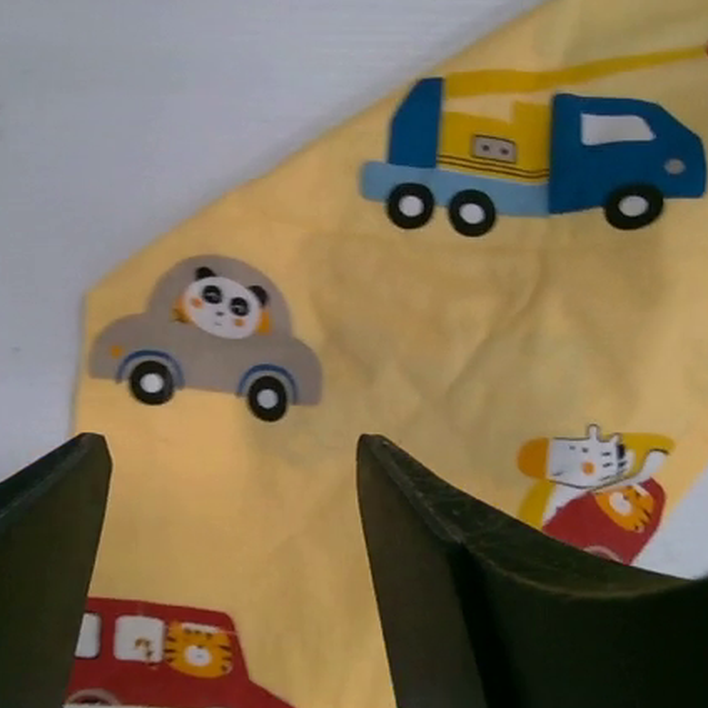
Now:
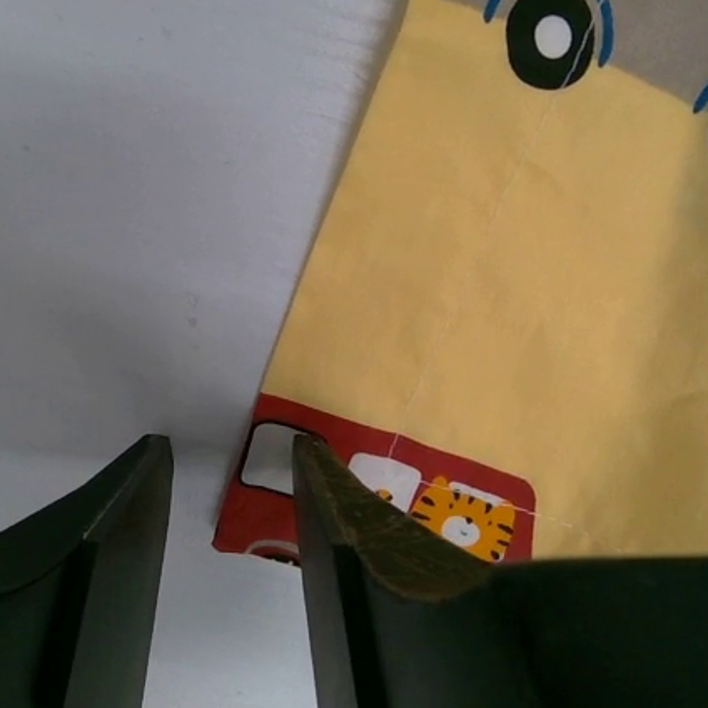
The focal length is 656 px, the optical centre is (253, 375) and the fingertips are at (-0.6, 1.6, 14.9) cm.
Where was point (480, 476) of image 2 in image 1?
[198, 616]
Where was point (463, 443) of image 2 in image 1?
[181, 597]
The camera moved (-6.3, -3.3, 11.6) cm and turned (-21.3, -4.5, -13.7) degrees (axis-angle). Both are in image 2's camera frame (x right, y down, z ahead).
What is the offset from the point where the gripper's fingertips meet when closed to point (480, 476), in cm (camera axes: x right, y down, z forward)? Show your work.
Match in image 1: (198, 616)
Lens distortion: small
With the camera's turn undone = (198, 616) rotated by (21.3, 4.5, 13.7) degrees = (228, 351)
Shift in x = 228 − 480 = -252 px
Pixels from centre = 228 − 253 = -25 px
Depth = (focal length × move right − pixels from centre × move ahead) / shift = (656 × (-6.3) − (-25) × 11.6) / (-252) = (-4132.8 − (-290)) / (-252) = -3842.8 / (-252) = 15.2 cm
Right of the camera = (x − centre x) × depth / focal length = (480 − 253) × 15.2 / 656 = 5.3 cm
Down from the camera = (y − centre y) × depth / focal length = (476 − 375) × 15.2 / 656 = 2.3 cm
From the fingertips = (right, down, depth) − fingertips = (5.3, 2.3, 15.2) − (-0.6, 1.6, 14.9) = (5.9, 0.7, 0.3) cm
Would closing now pinch that exact spot? no
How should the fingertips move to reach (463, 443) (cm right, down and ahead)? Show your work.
Match in image 1: (181, 597)
Lens distortion: small
With the camera's turn undone = (181, 597) rotated by (21.3, 4.5, 13.7) degrees = (216, 331)
Shift in x = 216 − 463 = -247 px
Pixels from centre = 216 − 253 = -37 px
Depth = (focal length × move right − pixels from centre × move ahead) / shift = (656 × (-6.3) − (-37) × 11.6) / (-247) = (-4132.8 − (-429.2)) / (-247) = -3703.6 / (-247) = 15.0 cm
Right of the camera = (x − centre x) × depth / focal length = (463 − 253) × 15.0 / 656 = 4.8 cm
Down from the camera = (y − centre y) × depth / focal length = (443 − 375) × 15.0 / 656 = 1.6 cm
From the fingertips = (right, down, depth) − fingertips = (4.8, 1.6, 15.0) − (-0.6, 1.6, 14.9) = (5.4, 0.0, 0.1) cm
Would closing now pinch that exact spot? no
